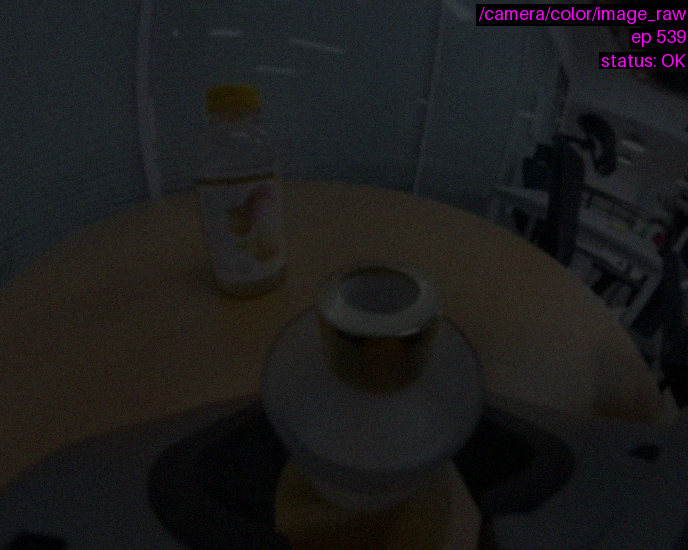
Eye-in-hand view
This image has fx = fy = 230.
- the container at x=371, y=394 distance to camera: 56 millimeters
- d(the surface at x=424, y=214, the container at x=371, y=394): 450 millimeters
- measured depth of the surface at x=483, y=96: 1004 millimeters
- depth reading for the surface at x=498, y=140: 1285 millimeters
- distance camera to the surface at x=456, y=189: 1282 millimeters
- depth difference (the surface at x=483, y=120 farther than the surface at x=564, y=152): 744 millimeters
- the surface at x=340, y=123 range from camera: 737 millimeters
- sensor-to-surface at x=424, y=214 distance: 447 millimeters
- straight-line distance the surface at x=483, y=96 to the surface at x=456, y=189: 599 millimeters
